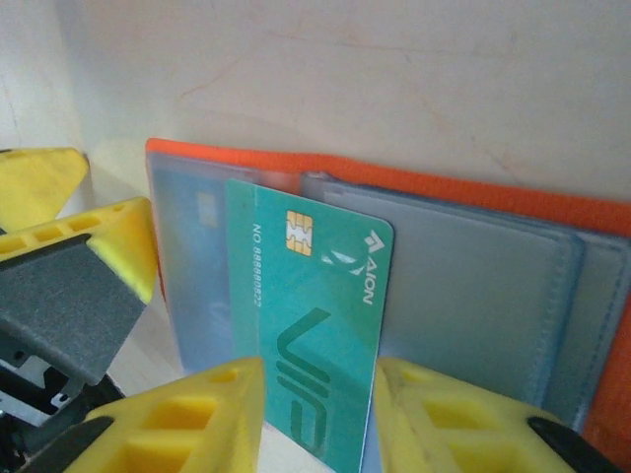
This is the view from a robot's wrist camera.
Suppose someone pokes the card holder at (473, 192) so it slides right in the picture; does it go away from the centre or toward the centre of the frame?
away from the centre
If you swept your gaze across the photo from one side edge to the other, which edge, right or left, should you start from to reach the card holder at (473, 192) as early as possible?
right
